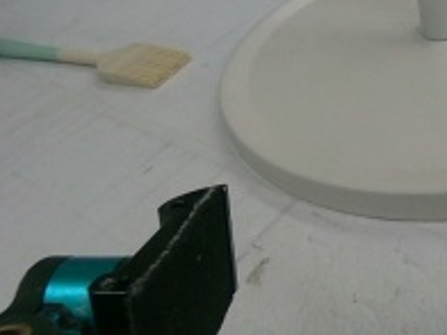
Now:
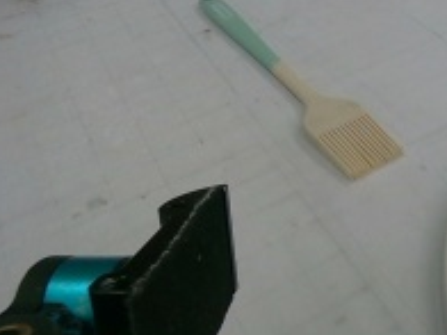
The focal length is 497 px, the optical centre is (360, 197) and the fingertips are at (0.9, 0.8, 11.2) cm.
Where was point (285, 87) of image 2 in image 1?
[74, 63]
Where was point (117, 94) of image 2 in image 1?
out of view
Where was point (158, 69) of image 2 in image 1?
out of view
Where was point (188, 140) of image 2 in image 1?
out of view
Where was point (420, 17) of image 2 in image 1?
out of view
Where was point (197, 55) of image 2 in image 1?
out of view
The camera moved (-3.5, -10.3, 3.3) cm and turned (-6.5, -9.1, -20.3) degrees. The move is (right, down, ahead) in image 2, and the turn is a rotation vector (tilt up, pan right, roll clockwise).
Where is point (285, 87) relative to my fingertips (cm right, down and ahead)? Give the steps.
Same point in image 1: (74, 63)
Lens distortion: small
Corrected for the turn = (74, 63) rotated by (6.5, 9.1, 20.3) degrees = (230, -64)
Parallax in y = -64 - 87 = -151 px
Pixels from centre = -64 - 197 = -261 px
Depth = (focal length * move down - pixels from centre * move ahead) / parallax = (497 * (-10.3) - (-261) * 3.3) / (-151) = (-5119.1 - (-861.3)) / (-151) = -4257.8 / (-151) = 28.2 cm
Right of the camera = (x - centre x) * depth / focal length = (285 - 360) * 28.2 / 497 = -4.3 cm
Down from the camera = (y - centre y) * depth / focal length = (87 - 197) * 28.2 / 497 = -6.2 cm
Offset = (right, down, depth) - fingertips = (-4.3, -6.2, 28.2) - (0.9, 0.8, 11.2) = (-5.2, -7.0, 17.0) cm
If I closed now, would that point be between the fingertips? no
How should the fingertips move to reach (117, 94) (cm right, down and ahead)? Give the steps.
Same point in image 1: out of view, so can't triangulate
Depth ≈ 27.8 cm
Right of the camera = (x - centre x) * depth / focal length = (117 - 360) * 27.8 / 497 = -13.6 cm
Down from the camera = (y - centre y) * depth / focal length = (94 - 197) * 27.8 / 497 = -5.8 cm
Offset = (right, down, depth) - fingertips = (-13.6, -5.8, 27.8) - (0.9, 0.8, 11.2) = (-14.5, -6.6, 16.6) cm
If I closed now, would that point be between the fingertips? no
